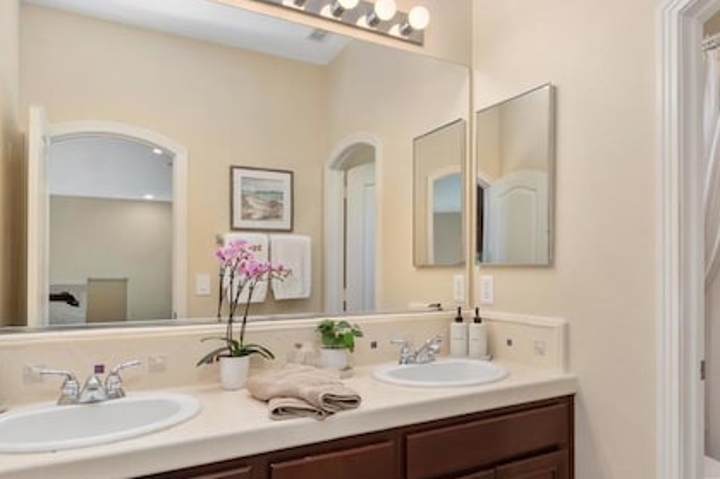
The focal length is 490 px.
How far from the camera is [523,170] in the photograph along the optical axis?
2016 mm

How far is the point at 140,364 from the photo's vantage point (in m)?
1.57

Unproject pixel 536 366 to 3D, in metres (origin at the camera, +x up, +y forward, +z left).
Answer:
(-0.50, 1.84, -0.69)

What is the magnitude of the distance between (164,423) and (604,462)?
142cm

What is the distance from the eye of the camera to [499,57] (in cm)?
220

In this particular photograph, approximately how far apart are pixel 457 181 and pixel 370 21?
776 mm

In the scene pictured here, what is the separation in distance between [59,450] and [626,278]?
1.62m

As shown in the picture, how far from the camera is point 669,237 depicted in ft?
4.72

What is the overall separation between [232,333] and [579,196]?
4.39 ft

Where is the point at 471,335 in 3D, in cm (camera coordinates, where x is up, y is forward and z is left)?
(-42, 207, -49)

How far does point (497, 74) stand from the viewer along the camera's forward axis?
7.22ft

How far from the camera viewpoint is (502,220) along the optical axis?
2.12 meters

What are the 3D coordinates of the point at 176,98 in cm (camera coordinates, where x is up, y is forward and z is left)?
(48, 180, 63)

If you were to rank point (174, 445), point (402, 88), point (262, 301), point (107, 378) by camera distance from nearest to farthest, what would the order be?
point (174, 445) < point (107, 378) < point (262, 301) < point (402, 88)

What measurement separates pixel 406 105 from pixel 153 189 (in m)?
1.13

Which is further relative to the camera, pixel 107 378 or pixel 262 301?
pixel 262 301

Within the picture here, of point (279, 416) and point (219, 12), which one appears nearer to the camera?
point (279, 416)

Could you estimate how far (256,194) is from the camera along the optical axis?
1.90m

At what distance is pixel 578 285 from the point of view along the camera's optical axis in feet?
5.69

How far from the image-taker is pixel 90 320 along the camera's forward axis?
1.60m

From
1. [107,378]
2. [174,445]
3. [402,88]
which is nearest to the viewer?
[174,445]

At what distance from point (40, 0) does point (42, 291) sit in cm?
89

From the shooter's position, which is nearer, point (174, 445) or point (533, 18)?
point (174, 445)
